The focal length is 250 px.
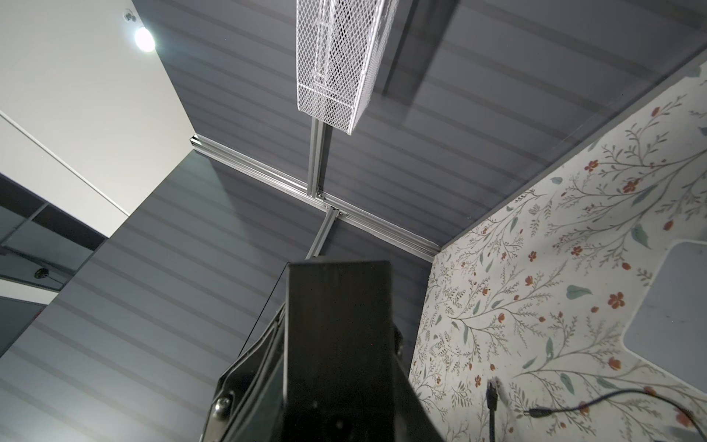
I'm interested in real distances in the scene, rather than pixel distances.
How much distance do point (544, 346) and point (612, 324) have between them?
8.5 centimetres

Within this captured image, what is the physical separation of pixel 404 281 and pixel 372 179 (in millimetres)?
334

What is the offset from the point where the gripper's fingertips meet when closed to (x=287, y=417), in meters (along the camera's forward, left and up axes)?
(-0.035, 0.012, 0.005)

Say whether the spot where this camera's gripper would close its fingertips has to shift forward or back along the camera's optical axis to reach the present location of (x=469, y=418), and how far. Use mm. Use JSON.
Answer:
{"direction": "back", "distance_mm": 18}

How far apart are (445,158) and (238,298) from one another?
0.644 m

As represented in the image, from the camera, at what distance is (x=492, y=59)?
385 mm

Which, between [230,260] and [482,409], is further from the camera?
[230,260]

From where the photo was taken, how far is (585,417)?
0.251m

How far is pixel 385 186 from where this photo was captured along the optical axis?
71.8cm

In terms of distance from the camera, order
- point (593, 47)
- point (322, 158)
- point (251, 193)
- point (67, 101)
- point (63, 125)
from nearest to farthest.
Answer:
point (593, 47), point (322, 158), point (251, 193), point (67, 101), point (63, 125)

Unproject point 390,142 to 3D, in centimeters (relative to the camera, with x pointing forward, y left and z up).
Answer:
(58.9, -11.7, 16.2)

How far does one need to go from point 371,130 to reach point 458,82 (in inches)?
8.05

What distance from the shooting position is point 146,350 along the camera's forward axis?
0.621 meters

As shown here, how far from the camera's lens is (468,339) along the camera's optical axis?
0.481m

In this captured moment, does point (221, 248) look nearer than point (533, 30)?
No

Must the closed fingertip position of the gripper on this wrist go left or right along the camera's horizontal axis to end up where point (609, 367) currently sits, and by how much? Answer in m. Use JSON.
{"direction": "right", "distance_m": 0.270}

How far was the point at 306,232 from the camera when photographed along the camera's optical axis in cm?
81.9

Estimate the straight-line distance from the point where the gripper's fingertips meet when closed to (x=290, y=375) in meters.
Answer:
0.037

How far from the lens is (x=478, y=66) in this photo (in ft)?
1.312

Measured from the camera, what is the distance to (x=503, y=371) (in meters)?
0.369

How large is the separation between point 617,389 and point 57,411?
0.980m

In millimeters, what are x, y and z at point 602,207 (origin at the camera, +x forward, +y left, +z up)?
(320, -339, 9)

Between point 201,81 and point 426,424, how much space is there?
2.691ft

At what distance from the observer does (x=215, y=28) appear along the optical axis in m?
0.525

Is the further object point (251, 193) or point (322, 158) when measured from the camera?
point (251, 193)

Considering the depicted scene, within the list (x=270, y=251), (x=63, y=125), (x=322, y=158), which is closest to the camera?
(x=322, y=158)

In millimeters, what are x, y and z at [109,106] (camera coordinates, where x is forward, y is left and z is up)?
(1240, 1156, 511)
